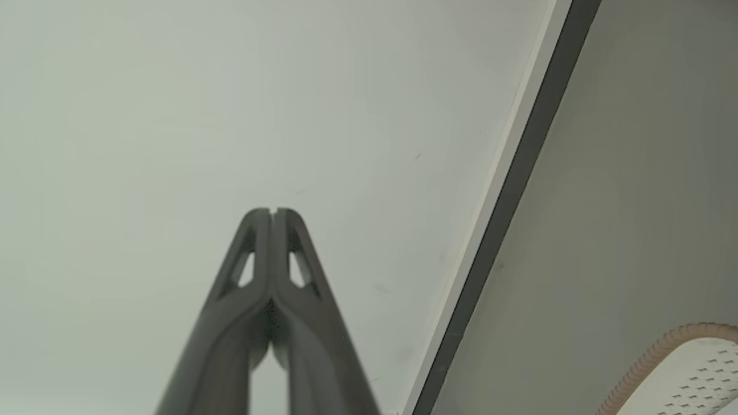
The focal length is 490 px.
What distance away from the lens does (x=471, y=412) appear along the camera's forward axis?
1006 mm

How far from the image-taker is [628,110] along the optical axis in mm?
673

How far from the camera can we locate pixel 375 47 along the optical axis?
0.677 metres

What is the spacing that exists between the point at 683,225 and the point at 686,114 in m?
0.124

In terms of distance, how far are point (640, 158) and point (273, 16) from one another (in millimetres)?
492

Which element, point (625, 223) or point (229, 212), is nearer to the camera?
point (625, 223)

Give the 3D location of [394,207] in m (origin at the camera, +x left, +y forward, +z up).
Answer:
(-0.040, 0.834, 0.000)

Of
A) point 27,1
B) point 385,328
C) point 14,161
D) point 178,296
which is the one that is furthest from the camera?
point 385,328

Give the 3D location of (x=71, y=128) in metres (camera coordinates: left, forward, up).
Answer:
(0.422, 0.628, 0.113)

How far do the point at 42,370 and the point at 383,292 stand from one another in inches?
26.92

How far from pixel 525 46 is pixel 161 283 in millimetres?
692

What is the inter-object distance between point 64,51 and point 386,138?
18.59 inches

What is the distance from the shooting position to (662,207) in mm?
622

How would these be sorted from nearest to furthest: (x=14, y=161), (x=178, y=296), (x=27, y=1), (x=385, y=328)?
(x=27, y=1)
(x=14, y=161)
(x=178, y=296)
(x=385, y=328)

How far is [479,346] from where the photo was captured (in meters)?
0.985

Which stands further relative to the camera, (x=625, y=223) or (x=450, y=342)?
(x=450, y=342)

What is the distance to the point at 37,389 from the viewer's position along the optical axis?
0.884 metres

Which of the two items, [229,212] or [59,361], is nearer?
[229,212]

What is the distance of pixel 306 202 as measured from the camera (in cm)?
78.6

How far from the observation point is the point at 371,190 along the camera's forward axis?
0.805 metres

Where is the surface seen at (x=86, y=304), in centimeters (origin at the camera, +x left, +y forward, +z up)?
(49.9, 79.8, -17.5)

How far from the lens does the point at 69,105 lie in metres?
0.610

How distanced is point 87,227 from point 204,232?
186 millimetres
